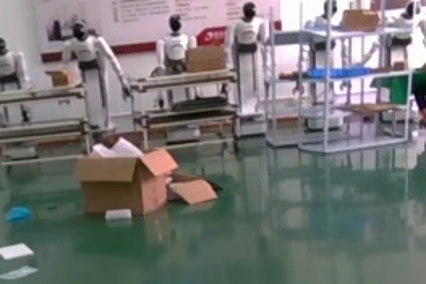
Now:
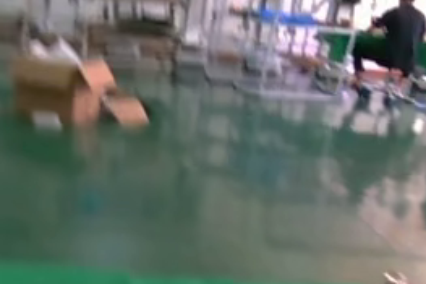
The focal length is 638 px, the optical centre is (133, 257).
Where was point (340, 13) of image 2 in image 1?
[393, 57]
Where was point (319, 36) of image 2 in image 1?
[376, 83]
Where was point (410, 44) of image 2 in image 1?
out of view
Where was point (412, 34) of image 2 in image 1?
out of view
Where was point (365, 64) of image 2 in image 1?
out of view
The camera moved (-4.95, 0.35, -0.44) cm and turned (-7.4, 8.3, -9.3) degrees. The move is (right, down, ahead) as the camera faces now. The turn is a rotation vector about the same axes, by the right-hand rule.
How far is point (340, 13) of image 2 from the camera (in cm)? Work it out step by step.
Same point in image 1: (393, 57)
Lens distortion: small
Without the rotation = (393, 57) rotated by (7.4, -8.3, 9.3) degrees = (335, 13)
Disparity in x = 335 - 340 = -5 px, too small to triangulate
Depth ≈ 597.9 cm
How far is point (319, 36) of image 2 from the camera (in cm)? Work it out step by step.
Same point in image 1: (376, 83)
Lens distortion: small
Without the rotation = (376, 83) rotated by (7.4, -8.3, 9.3) degrees = (314, 36)
Disparity in x = 314 - 319 = -5 px, too small to triangulate
Depth ≈ 597.9 cm
